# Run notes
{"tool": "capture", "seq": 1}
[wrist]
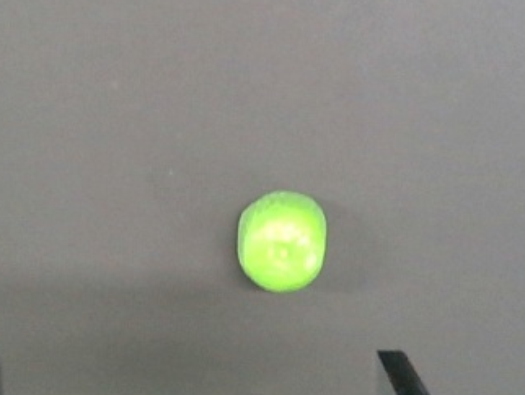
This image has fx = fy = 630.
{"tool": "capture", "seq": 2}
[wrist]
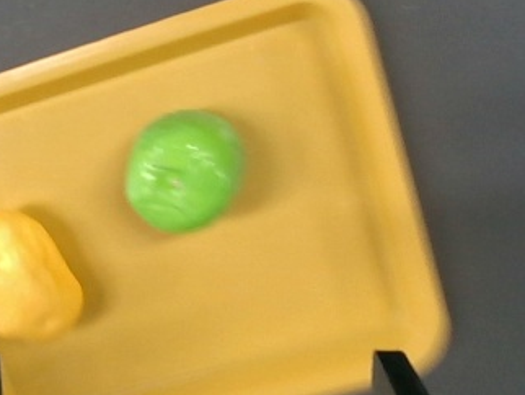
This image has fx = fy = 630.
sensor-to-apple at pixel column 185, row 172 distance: 13.6in
